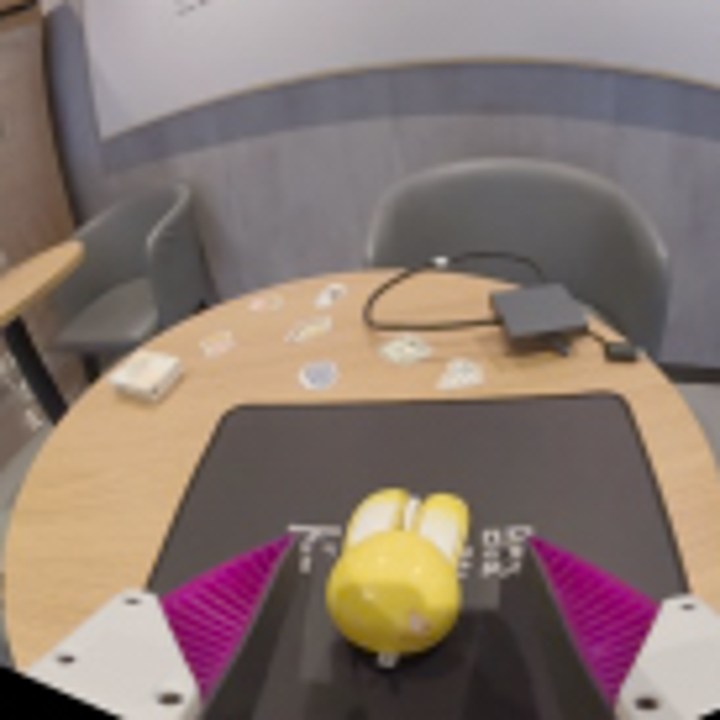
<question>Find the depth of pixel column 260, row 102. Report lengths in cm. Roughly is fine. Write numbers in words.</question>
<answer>One hundred twenty-nine centimetres</answer>
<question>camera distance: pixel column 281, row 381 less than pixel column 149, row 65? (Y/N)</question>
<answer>Y</answer>
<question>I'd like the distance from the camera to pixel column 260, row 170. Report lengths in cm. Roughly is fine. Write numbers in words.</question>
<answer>One hundred forty-five centimetres</answer>
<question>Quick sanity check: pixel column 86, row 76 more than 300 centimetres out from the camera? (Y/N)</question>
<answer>N</answer>
